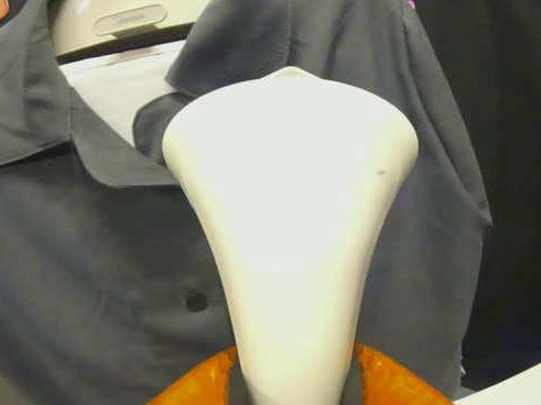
| nearer the camera, the point at x=128, y=381 or the garment steamer at x=291, y=250 | the garment steamer at x=291, y=250 |
| direct distance the collar at x=241, y=24–the grey shirt at x=76, y=228 | 7.0 in |
| the collar at x=241, y=24 observed depth | 7.3 in |
| Euclidean the point at x=252, y=317–the garment steamer at x=291, y=250 | 1.2 in |
| which nearer the point at x=339, y=259 vs the point at x=181, y=51 | the point at x=339, y=259 |
| the point at x=237, y=170-the grey shirt at x=76, y=228 closer to camera | the point at x=237, y=170 |
| viewer distance to the point at x=252, y=317 | 4.4 in |
| the point at x=262, y=272 z-depth | 4.4 in |
